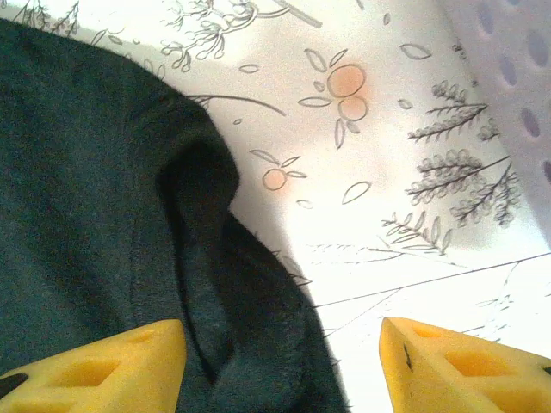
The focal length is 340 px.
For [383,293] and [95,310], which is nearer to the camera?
[383,293]

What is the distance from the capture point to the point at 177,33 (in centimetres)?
12.6

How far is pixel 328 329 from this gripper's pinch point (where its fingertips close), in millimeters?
34

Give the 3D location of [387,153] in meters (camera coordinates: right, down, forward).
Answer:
(0.037, -0.018, 0.114)

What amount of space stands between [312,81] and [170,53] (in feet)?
0.18

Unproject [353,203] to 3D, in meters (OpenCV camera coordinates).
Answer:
(0.026, -0.001, 0.117)

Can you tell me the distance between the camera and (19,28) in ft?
0.44

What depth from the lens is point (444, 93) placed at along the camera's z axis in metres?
0.11

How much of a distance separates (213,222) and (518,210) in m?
0.10

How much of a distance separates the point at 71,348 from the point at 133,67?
4.64 inches

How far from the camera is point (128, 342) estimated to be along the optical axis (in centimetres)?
7.6

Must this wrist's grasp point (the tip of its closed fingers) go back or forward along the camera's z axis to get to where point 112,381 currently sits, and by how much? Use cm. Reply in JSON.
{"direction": "back", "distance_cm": 3.2}

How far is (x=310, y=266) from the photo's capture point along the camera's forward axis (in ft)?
0.40

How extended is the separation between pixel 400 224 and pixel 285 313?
0.05 meters

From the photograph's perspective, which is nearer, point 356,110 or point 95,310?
point 356,110

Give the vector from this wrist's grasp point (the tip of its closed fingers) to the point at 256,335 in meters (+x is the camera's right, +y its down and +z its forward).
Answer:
(-0.009, 0.010, 0.025)

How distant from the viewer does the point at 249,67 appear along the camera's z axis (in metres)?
0.12

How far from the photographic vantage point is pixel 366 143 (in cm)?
11.6

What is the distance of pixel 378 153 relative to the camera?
11.5 cm

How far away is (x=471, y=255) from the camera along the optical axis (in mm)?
111

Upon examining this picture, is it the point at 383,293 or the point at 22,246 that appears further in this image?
the point at 22,246

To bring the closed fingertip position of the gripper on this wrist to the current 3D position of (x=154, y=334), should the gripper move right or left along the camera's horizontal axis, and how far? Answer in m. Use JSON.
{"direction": "left", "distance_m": 0.031}

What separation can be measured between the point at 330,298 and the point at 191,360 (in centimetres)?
5.7

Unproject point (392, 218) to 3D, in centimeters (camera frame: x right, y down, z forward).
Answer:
(3.9, 0.4, 11.5)

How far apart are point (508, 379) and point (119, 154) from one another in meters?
0.13
